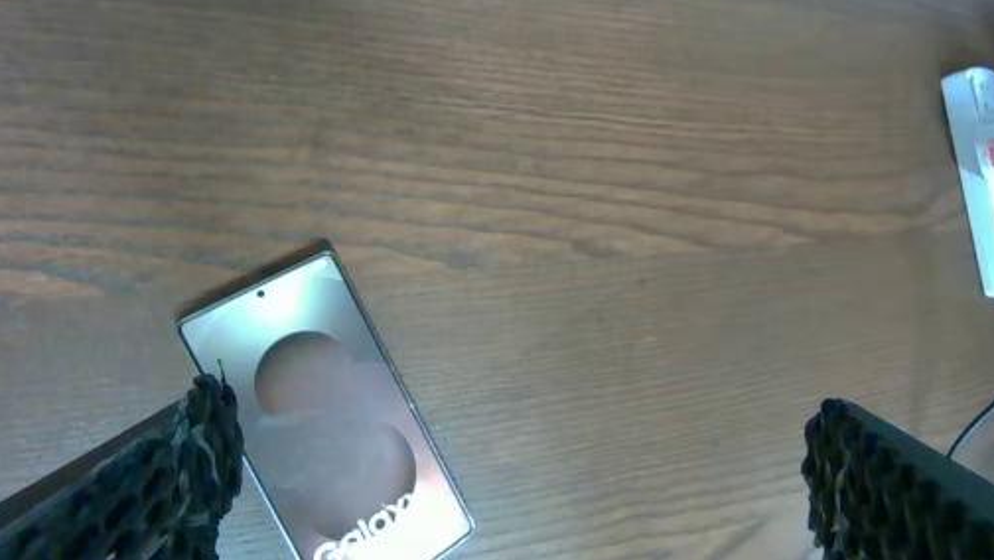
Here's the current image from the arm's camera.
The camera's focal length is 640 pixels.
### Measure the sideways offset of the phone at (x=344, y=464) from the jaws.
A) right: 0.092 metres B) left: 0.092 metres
B

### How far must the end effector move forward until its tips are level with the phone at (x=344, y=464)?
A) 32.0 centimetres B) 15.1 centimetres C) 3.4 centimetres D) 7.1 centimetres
B

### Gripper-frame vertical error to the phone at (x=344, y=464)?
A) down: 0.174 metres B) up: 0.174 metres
A

